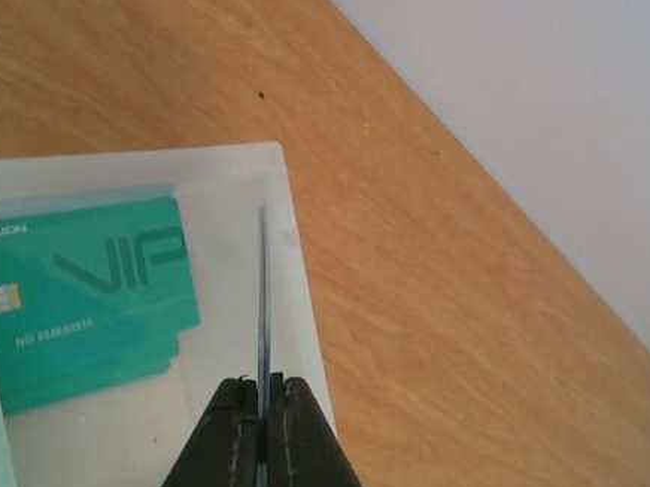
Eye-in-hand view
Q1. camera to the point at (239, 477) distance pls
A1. The point at (239, 477) sits 2.7 inches from the camera.

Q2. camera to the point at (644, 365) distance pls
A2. The point at (644, 365) sits 27.9 inches from the camera.

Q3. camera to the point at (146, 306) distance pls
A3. The point at (146, 306) sits 8.6 inches from the camera.

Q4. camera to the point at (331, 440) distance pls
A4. The point at (331, 440) sits 2.9 inches from the camera.

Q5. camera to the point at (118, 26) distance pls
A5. The point at (118, 26) sits 9.9 inches from the camera.

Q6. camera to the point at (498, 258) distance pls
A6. The point at (498, 258) sits 19.2 inches from the camera.

